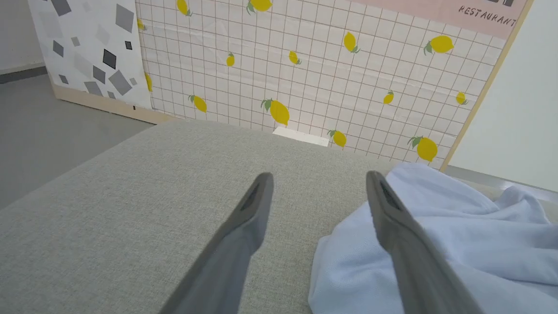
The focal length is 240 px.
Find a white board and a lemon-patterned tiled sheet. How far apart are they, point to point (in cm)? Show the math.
White board: at (543, 138), depth ~ 97.4 cm
Lemon-patterned tiled sheet: at (351, 70), depth ~ 82.7 cm
Offset in the image plane ~ 88.1 cm
Depth offset = 97.4 - 82.7 = 14.7 cm
Distance = sqrt(offset in the image plane**2 + depth offset**2) = sqrt(88.1**2 + 14.7**2) = 89.3 cm
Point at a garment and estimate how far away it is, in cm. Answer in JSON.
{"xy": [534, 275], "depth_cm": 24.1}
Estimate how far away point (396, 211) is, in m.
0.08
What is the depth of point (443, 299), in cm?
5.6
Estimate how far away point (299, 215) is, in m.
0.28
